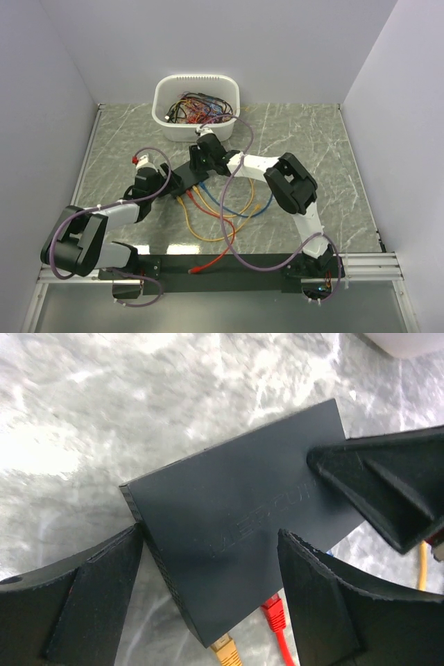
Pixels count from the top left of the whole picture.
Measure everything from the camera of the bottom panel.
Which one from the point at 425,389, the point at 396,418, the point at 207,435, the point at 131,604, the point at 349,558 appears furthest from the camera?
the point at 425,389

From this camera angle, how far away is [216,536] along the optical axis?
0.149m

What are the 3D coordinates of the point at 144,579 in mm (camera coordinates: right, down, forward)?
(-44, 45, 156)

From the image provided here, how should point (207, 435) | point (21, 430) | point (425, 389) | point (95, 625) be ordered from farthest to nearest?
point (425, 389) > point (207, 435) > point (21, 430) > point (95, 625)

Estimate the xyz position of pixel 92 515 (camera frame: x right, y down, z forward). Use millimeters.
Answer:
(-67, 8, 142)

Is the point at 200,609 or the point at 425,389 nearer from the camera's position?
the point at 200,609

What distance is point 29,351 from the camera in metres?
0.128

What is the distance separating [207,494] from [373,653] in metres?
0.103

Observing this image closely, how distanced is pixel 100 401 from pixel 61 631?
0.375 feet

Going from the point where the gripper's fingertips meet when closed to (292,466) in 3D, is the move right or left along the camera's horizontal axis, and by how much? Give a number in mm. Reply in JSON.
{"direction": "right", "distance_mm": 52}

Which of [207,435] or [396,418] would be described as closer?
[207,435]

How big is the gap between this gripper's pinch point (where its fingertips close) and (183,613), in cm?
4.9

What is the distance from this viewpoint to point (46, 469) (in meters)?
0.131

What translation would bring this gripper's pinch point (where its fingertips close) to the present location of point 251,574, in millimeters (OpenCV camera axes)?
(24, 26, 12)

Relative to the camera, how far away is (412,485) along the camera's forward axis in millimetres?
141

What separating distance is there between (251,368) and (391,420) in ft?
0.621

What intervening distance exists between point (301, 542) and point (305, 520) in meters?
0.066

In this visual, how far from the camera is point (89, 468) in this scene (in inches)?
5.56

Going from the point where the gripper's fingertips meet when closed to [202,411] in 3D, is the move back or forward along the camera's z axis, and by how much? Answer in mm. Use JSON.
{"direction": "forward", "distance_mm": 25}

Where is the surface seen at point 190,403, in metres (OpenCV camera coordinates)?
(-0.019, -0.061, 0.170)

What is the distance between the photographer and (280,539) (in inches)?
5.72

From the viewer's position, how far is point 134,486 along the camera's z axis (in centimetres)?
12.8

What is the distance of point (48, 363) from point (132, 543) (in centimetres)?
9.7

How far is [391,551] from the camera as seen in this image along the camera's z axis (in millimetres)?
292

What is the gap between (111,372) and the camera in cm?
14.6

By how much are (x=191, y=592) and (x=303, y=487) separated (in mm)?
98

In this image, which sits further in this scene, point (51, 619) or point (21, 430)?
point (21, 430)
